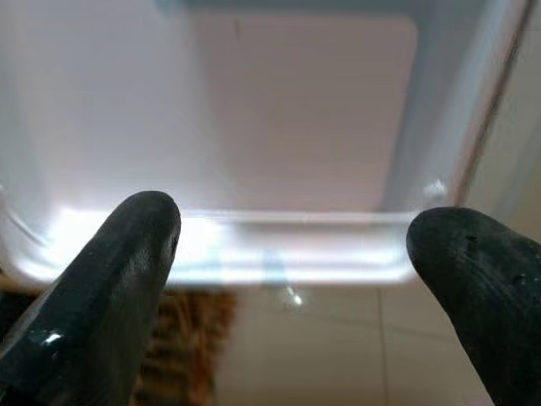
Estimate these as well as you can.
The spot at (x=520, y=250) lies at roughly 7.2 centimetres from the camera.
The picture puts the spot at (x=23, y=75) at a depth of 24.9 centimetres.
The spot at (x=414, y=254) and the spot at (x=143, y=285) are 6.5 centimetres apart.
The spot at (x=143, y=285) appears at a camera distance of 7.6 centimetres.
